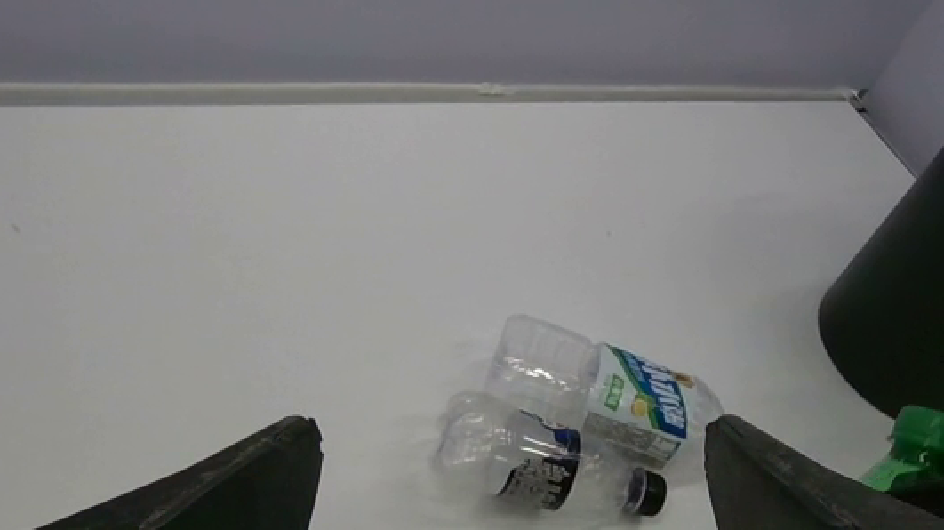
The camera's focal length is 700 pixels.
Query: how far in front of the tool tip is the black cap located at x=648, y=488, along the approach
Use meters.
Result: Approximately 0.135m.
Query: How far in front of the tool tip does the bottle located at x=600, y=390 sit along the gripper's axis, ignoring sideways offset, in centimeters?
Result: Approximately 18.4cm.
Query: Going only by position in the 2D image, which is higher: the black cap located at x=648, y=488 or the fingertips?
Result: The fingertips.
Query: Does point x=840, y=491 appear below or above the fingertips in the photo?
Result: Below.
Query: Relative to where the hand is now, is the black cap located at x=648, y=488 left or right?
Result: Right.
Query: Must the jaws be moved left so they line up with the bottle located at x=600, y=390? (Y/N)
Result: N.
